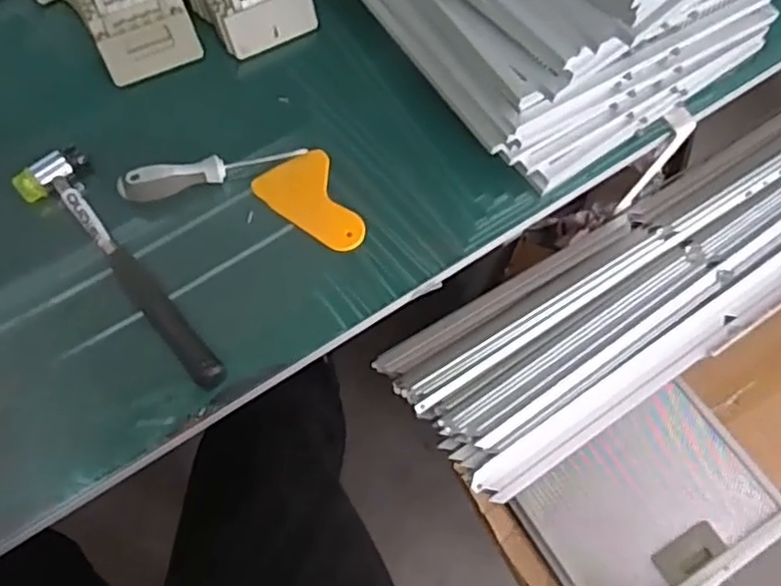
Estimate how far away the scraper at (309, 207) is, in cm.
57.8
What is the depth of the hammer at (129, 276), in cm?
53.7
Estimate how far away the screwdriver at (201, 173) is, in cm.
56.8
